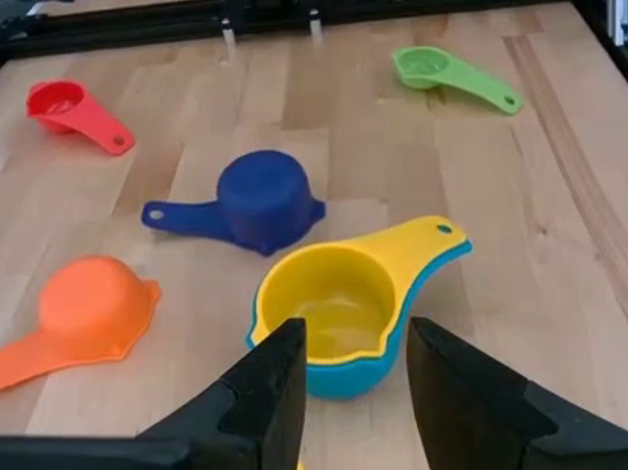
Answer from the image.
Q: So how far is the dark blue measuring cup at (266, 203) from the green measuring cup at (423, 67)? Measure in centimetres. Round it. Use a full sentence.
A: A straight line from the dark blue measuring cup at (266, 203) to the green measuring cup at (423, 67) would be 24 centimeters long.
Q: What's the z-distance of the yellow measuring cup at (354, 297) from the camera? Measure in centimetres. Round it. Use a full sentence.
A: The distance from the camera to the yellow measuring cup at (354, 297) is 32 centimeters.
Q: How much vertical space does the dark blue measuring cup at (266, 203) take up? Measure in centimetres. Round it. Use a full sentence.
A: As it sits, the dark blue measuring cup at (266, 203) is 5 centimeters tall.
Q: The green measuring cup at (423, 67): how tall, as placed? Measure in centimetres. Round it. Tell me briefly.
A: The green measuring cup at (423, 67) stands 2 centimeters high.
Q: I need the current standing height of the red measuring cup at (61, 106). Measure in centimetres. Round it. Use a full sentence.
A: In this pose, the height of the red measuring cup at (61, 106) is 3 centimeters.
